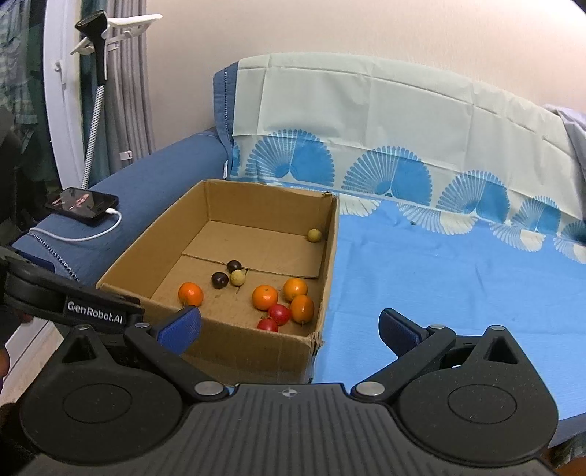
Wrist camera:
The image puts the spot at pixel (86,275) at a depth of 32 cm.
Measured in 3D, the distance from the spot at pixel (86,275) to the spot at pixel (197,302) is 18 cm.
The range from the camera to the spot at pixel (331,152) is 75 cm.
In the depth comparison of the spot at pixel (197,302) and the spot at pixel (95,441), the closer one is the spot at pixel (95,441).
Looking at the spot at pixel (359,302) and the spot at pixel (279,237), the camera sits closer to the spot at pixel (359,302).
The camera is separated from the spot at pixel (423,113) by 65 cm.
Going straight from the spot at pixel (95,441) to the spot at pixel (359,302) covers 46 cm.
